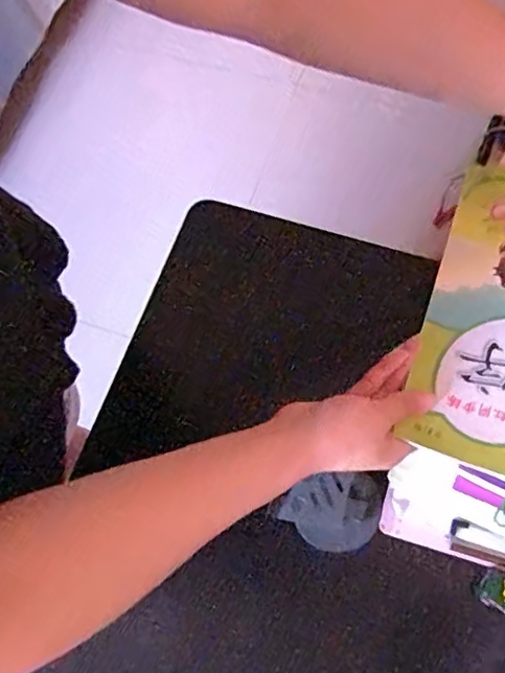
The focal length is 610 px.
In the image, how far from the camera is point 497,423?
1.491ft

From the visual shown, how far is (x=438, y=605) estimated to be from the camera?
1.740 ft

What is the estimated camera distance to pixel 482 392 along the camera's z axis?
0.468 meters

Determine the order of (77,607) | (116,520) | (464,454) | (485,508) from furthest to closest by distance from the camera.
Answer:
(485,508), (464,454), (116,520), (77,607)

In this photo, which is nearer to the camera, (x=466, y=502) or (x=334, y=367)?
(x=466, y=502)

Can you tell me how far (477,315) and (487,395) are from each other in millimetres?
74

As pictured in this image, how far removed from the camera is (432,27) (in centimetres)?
36.2

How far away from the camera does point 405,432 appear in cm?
44.3

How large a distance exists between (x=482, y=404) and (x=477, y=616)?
0.204 m

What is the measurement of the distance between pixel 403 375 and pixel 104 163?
0.402 m

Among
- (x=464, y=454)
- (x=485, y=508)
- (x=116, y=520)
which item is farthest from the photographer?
(x=485, y=508)

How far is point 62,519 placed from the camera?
0.338m

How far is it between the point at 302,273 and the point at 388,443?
10.90 inches

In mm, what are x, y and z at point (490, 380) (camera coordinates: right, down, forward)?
(189, 36, 473)

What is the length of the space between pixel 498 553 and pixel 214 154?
0.477 meters

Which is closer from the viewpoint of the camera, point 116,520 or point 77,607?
point 77,607

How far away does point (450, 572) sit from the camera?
52.9 cm

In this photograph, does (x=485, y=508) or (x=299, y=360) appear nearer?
(x=485, y=508)

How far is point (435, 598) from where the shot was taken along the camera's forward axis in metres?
0.532

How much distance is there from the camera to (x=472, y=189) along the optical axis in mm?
561

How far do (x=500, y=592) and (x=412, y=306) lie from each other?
11.65 inches

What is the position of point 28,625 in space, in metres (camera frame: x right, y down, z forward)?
(-0.111, 0.145, 0.299)

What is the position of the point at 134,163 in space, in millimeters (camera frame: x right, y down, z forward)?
(-124, -181, 672)
